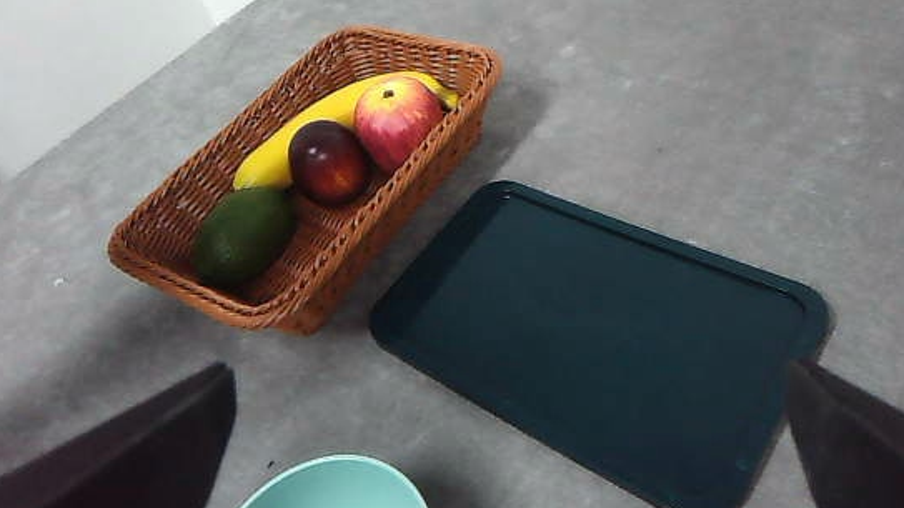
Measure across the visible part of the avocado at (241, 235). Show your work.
True size ≈ 5.9 cm
Edge pixels: (214, 208), (270, 264)
Size in pixels = √((270 - 214)² + (264 - 208)²) = 79 px
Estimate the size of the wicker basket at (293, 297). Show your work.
True size ≈ 29.8 cm
Edge pixels: (190, 303), (452, 42)
Size in pixels = √((452 - 190)² + (303 - 42)²) = 370 px
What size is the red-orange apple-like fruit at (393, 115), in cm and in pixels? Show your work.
True size ≈ 6.7 cm
Edge pixels: (366, 147), (422, 83)
Size in pixels = √((422 - 366)² + (147 - 83)²) = 85 px
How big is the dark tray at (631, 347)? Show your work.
True size ≈ 26.9 cm
Edge pixels: (430, 246), (778, 420)
Size in pixels = √((778 - 430)² + (420 - 246)²) = 389 px
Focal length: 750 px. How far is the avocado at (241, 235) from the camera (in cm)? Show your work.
Distance = focal length × true size / size in pixels = 750 × 5.9 / 79 = 56.0 cm
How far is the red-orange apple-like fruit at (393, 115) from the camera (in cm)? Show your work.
Distance = focal length × true size / size in pixels = 750 × 6.7 / 85 = 59.1 cm
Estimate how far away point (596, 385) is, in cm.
45.6
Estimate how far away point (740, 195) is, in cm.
54.2
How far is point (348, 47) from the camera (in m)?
0.709
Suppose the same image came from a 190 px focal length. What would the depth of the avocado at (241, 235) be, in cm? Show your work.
Distance = focal length × true size / size in pixels = 190 × 5.9 / 79 = 14.2 cm
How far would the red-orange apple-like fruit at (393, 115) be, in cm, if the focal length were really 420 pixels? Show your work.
Distance = focal length × true size / size in pixels = 420 × 6.7 / 85 = 33.1 cm
